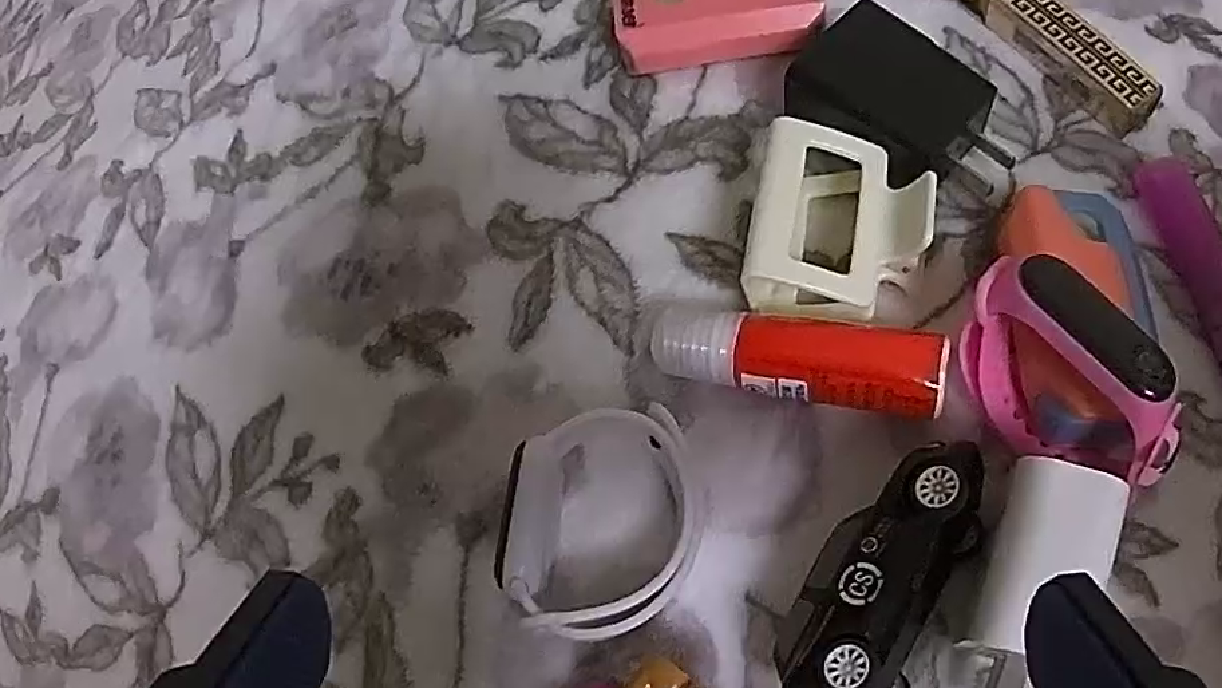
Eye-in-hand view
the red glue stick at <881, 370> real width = 20 mm
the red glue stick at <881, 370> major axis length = 77 mm
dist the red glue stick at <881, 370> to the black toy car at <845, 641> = 66 mm
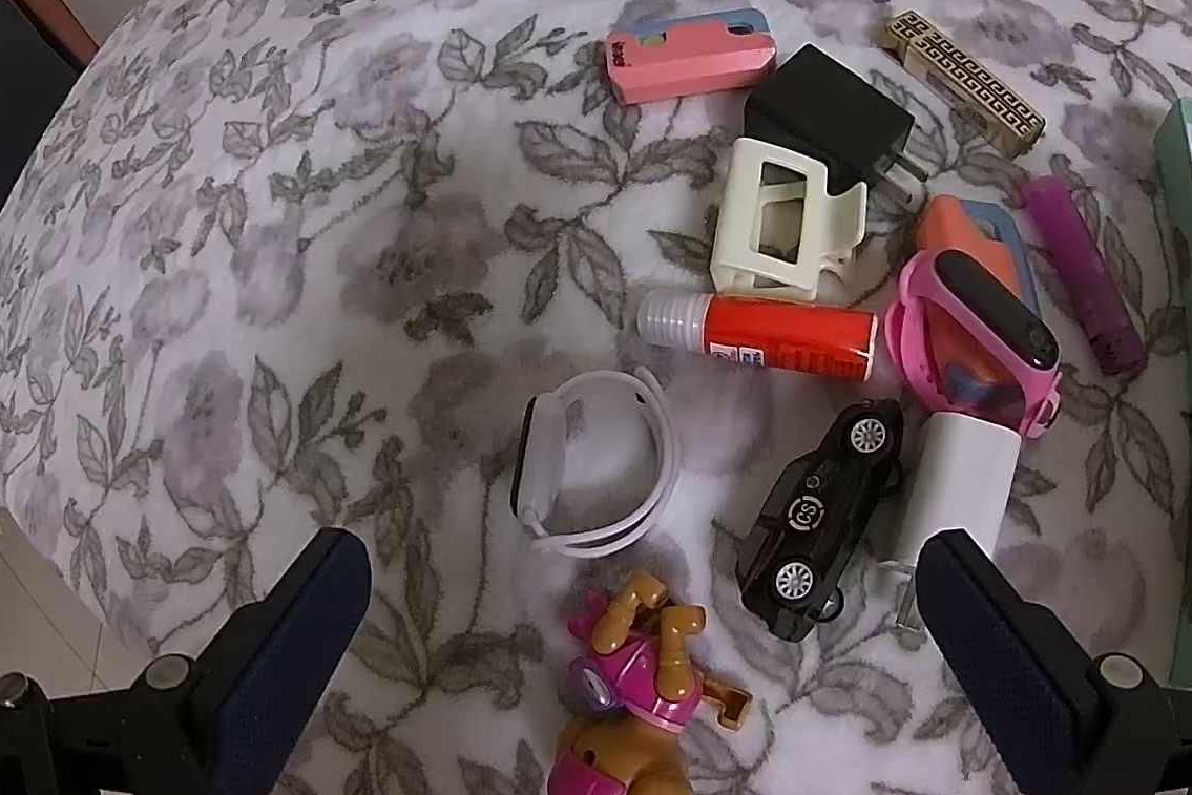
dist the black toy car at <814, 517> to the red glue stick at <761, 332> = 60 mm
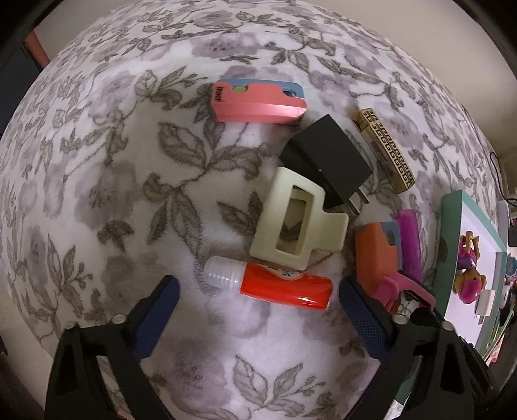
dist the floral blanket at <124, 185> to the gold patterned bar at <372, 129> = 207 mm
